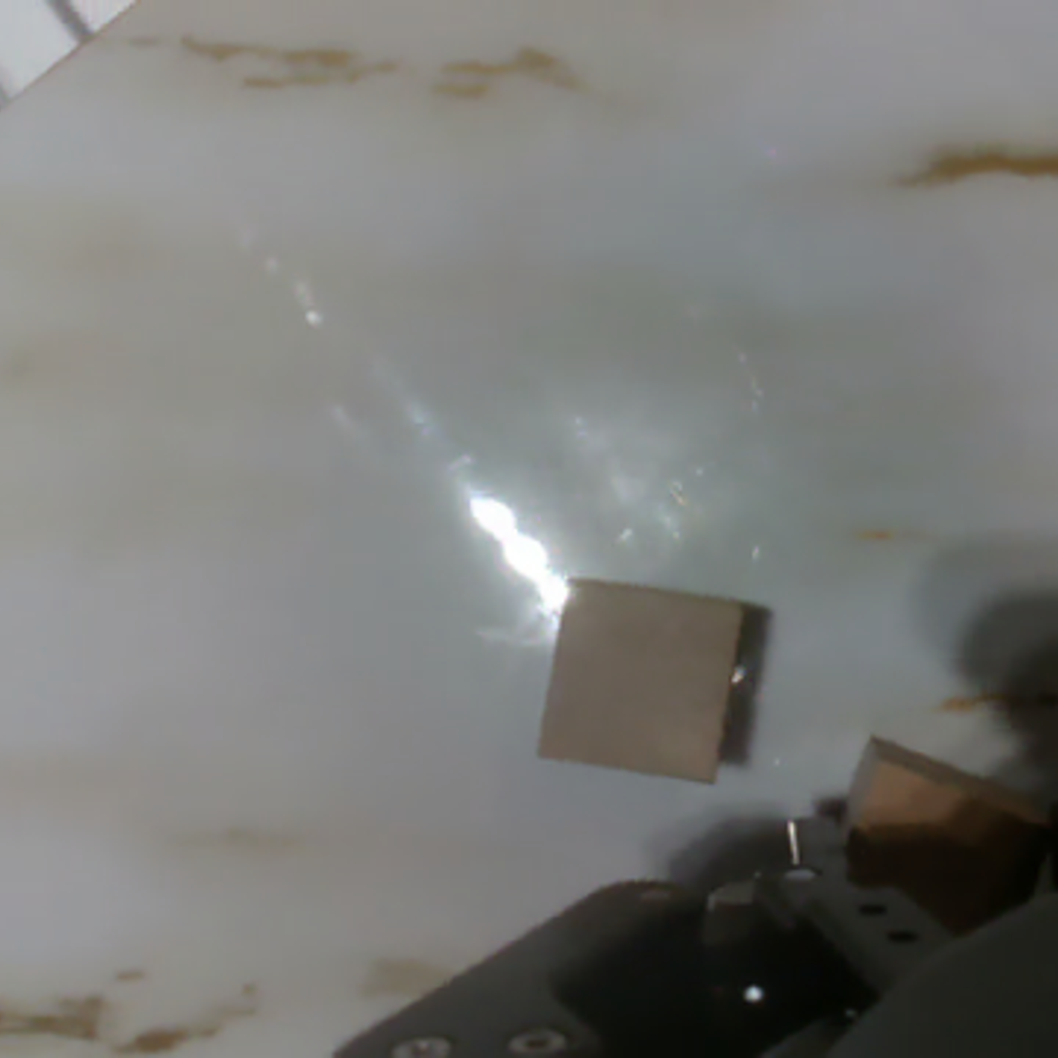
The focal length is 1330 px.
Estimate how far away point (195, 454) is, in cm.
24.5
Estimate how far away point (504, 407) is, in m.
0.243
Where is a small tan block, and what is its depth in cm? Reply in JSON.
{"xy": [642, 642], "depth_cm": 21.1}
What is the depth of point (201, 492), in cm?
24.5
